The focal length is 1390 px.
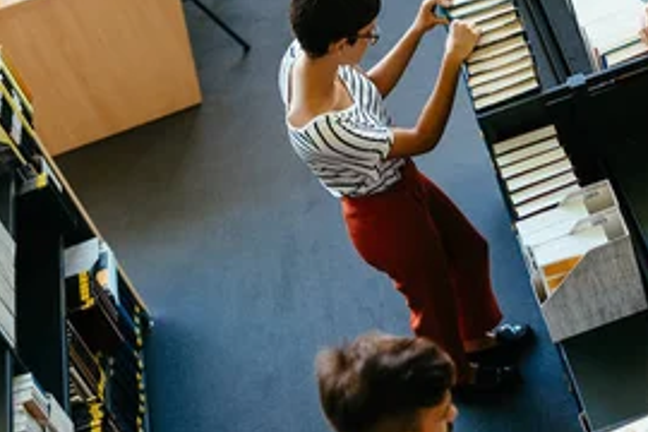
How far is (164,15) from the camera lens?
5.96m

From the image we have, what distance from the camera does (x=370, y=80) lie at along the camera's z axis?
4088mm

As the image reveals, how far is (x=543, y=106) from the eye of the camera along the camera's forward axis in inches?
143

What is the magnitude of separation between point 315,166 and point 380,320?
1.45 m

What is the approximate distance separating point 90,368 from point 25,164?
0.70 metres

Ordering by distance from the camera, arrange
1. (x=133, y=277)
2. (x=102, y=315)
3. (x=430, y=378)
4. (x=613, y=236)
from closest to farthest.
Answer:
(x=430, y=378)
(x=613, y=236)
(x=102, y=315)
(x=133, y=277)

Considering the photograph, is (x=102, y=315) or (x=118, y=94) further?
(x=118, y=94)

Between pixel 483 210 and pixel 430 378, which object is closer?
pixel 430 378

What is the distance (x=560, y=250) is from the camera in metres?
3.26

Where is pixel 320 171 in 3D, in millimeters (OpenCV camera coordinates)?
(-9, -122, 3833)

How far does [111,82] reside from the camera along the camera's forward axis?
20.3ft

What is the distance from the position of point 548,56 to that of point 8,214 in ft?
5.70

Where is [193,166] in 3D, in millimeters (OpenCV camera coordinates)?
(-560, -213, 6095)

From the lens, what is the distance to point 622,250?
3.21 metres

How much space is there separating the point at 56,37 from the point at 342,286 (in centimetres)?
168

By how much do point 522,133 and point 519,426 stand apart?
132 centimetres

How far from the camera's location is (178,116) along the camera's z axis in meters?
6.35

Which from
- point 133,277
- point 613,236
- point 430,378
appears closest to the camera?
point 430,378

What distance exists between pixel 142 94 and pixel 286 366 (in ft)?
5.53

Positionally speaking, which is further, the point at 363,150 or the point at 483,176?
the point at 483,176

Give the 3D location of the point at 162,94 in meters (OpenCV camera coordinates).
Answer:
(-0.71, -0.54, 6.28)

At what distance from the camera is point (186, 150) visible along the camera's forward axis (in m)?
6.18

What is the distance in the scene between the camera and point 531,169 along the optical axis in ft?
11.7
